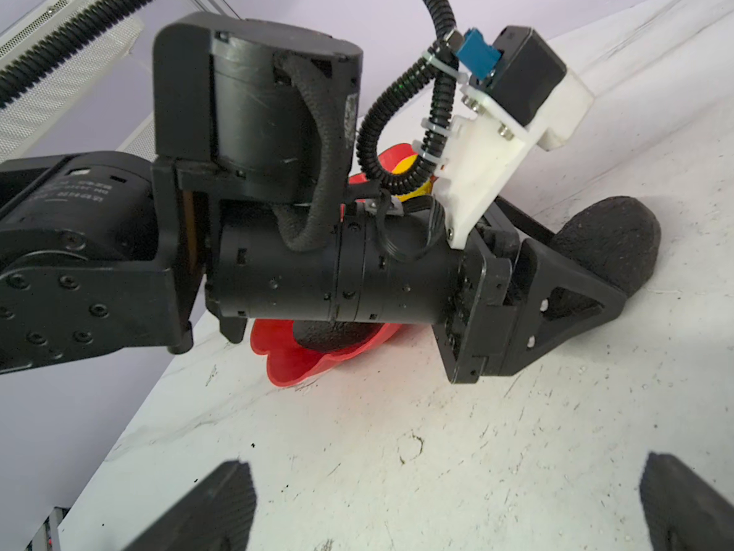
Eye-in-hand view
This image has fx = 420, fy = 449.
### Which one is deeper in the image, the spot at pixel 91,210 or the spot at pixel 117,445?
The spot at pixel 117,445

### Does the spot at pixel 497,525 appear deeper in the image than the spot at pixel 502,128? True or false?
True

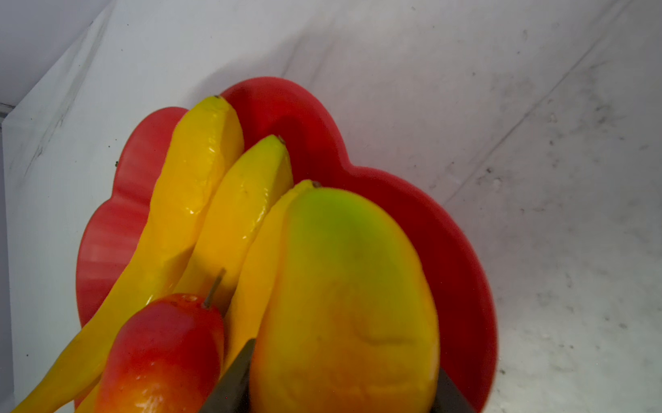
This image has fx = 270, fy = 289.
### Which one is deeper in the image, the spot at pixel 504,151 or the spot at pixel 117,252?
The spot at pixel 117,252

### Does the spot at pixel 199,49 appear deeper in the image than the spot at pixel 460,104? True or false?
True

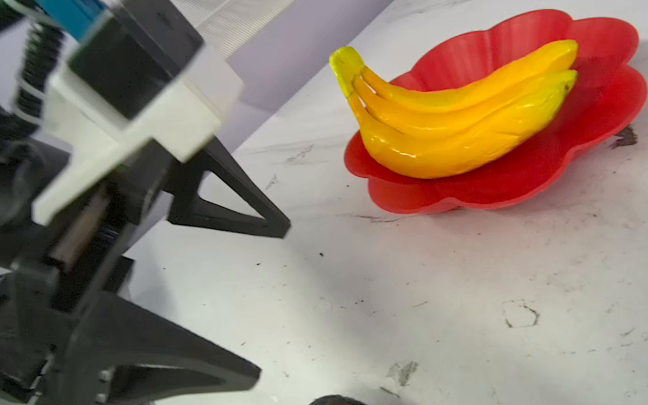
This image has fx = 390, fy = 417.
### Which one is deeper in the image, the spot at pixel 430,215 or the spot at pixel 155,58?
The spot at pixel 430,215

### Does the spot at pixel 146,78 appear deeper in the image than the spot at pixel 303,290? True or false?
False

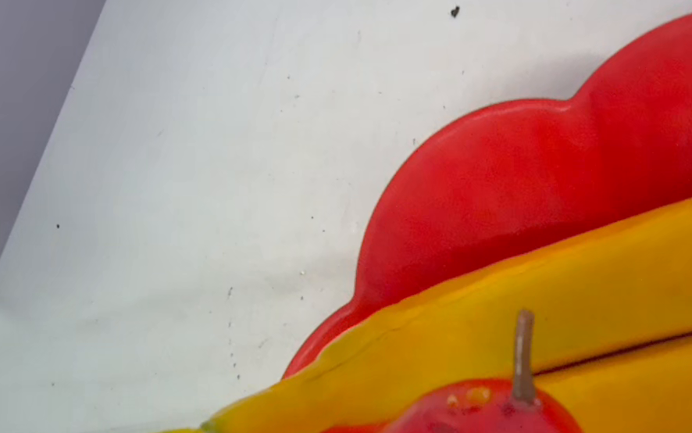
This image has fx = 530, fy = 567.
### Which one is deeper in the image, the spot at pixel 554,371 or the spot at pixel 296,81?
The spot at pixel 296,81

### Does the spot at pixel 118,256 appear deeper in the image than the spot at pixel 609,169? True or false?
True

